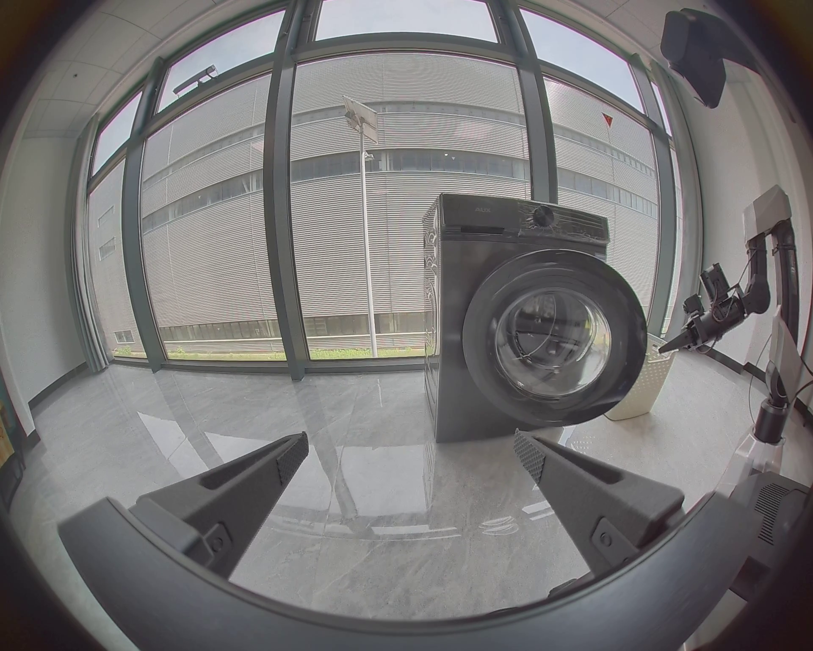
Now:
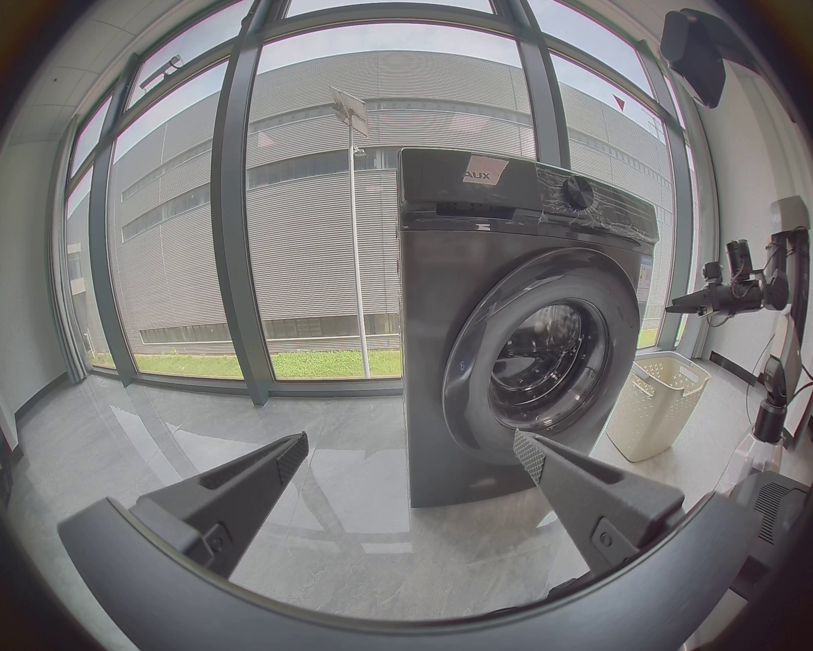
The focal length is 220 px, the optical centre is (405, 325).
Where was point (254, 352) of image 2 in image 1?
[295, 333]
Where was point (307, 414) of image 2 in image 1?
[341, 386]
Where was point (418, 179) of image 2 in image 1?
[451, 212]
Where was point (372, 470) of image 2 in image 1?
[402, 421]
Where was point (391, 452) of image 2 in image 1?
[416, 408]
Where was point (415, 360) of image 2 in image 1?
[447, 316]
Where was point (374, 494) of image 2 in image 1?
[406, 437]
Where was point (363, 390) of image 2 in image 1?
[388, 366]
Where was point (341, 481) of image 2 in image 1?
[378, 429]
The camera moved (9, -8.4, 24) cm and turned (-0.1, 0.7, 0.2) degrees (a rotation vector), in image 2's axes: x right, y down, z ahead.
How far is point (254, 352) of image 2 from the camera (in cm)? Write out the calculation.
Same point in image 1: (295, 333)
Lens distortion: too large to triangulate
Depth: about 93.8 cm
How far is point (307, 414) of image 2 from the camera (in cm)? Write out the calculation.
Same point in image 1: (341, 386)
Lens distortion: too large to triangulate
Depth: about 93.6 cm
